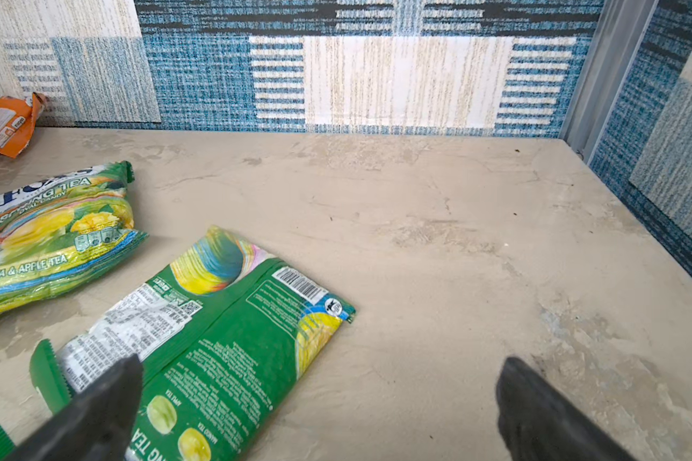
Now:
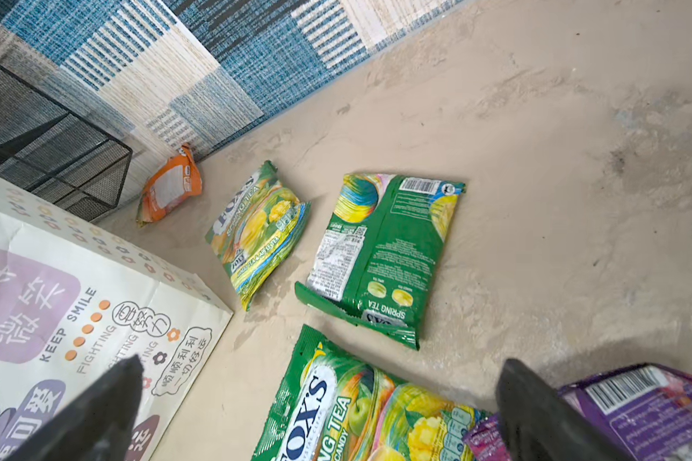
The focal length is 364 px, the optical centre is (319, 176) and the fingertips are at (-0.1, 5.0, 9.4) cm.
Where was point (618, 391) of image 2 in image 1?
out of view
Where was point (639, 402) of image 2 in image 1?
out of view
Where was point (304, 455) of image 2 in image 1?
out of view
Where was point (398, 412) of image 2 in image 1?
out of view
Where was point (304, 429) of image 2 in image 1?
out of view
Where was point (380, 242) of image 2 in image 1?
[209, 336]
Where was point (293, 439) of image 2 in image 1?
out of view
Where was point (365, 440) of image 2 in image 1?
out of view
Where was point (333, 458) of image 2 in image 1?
out of view
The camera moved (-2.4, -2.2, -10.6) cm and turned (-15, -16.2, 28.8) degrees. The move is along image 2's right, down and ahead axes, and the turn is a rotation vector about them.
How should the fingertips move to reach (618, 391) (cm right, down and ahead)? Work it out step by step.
In image 1: out of view, so can't triangulate
Depth by eye ≈ 19.3 cm
Right of the camera ≈ 15.9 cm
Down from the camera ≈ 10.7 cm
Offset = (right, down, depth) − fingertips = (15.9, 10.7, 19.3) − (-0.1, 5.0, 9.4) = (16.0, 5.7, 9.9) cm
Between the fingers? no
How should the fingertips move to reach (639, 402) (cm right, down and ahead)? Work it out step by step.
In image 1: out of view, so can't triangulate
Depth by eye ≈ 18.6 cm
Right of the camera ≈ 16.4 cm
Down from the camera ≈ 10.9 cm
Offset = (right, down, depth) − fingertips = (16.4, 10.9, 18.6) − (-0.1, 5.0, 9.4) = (16.5, 5.9, 9.2) cm
Between the fingers? no
